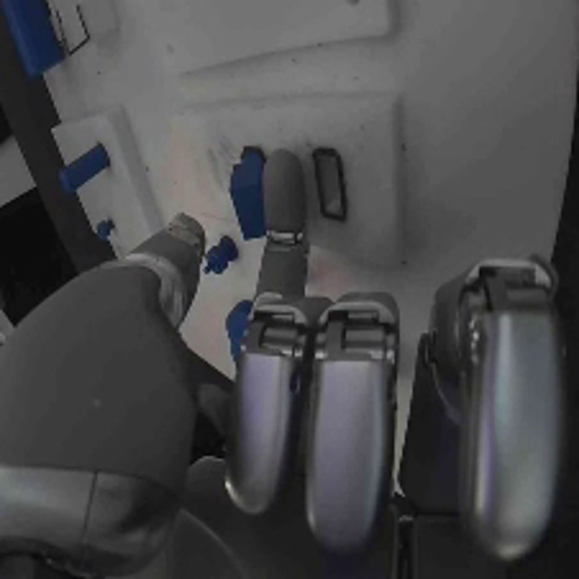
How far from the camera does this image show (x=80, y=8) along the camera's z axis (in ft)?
0.475

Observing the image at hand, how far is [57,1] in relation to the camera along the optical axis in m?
0.158

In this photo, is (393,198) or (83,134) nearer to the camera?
(393,198)

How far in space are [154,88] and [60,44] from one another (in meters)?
0.124

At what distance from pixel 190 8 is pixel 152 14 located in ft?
0.095

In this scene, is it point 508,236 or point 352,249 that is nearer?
point 508,236

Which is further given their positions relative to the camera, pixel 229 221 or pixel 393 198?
pixel 229 221

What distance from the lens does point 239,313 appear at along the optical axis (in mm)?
230

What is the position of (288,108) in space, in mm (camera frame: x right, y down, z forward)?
(1, -53, 122)

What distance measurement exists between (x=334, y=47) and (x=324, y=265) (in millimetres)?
83

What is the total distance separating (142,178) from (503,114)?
22.6 centimetres

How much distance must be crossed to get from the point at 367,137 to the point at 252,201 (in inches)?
1.95

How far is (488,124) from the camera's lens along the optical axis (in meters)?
0.091

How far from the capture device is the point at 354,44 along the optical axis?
0.103m

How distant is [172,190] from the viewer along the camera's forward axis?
226 mm

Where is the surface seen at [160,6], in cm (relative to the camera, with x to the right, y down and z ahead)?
(-5.4, -10.2, 12.9)

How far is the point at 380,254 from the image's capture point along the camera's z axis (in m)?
0.132

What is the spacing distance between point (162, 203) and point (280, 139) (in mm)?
144

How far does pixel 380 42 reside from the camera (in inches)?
3.84

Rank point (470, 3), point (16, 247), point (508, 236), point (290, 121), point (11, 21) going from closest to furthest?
point (470, 3) < point (508, 236) < point (290, 121) < point (11, 21) < point (16, 247)

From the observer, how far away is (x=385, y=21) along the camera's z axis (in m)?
0.086

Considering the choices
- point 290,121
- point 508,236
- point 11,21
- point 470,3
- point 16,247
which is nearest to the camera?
point 470,3

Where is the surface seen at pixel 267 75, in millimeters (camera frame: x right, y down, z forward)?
(-7, -68, 129)
